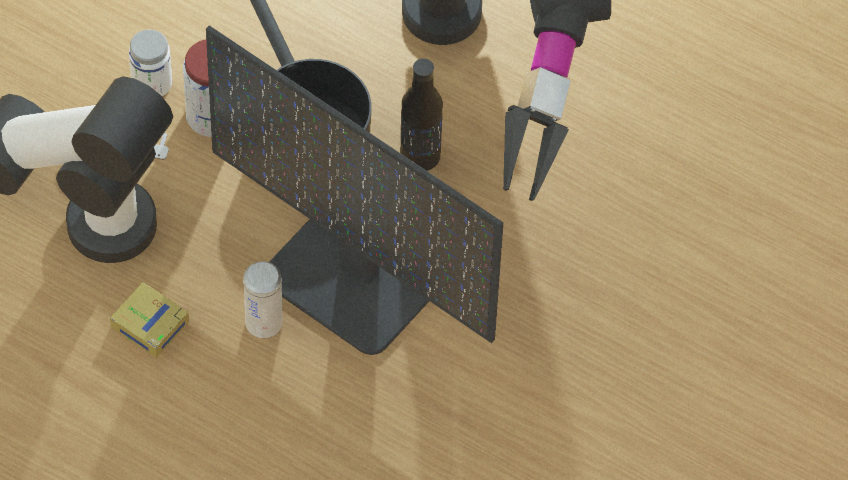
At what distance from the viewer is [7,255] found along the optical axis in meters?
5.312

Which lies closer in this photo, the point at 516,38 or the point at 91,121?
the point at 91,121

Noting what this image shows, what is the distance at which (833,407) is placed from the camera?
5208 mm

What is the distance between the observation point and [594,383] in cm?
522.0

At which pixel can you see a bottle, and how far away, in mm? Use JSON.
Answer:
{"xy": [422, 118], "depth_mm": 5280}

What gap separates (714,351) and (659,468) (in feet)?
0.683

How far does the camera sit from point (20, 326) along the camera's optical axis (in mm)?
5250

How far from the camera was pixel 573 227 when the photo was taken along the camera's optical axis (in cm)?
535.6

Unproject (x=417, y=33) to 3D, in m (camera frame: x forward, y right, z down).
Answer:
(5.510, -0.010, -0.310)

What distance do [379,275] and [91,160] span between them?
476 mm

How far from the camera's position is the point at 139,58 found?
5370 mm

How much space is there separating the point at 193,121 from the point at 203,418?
0.483 meters

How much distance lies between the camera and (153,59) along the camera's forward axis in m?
5.370

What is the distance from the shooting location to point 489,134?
543.7cm

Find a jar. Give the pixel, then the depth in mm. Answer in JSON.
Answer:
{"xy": [151, 60], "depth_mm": 5369}

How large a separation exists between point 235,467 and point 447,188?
0.544 metres

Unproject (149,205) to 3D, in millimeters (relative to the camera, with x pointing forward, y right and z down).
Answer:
(5320, -398, -50)

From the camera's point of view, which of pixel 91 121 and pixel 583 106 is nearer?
pixel 91 121
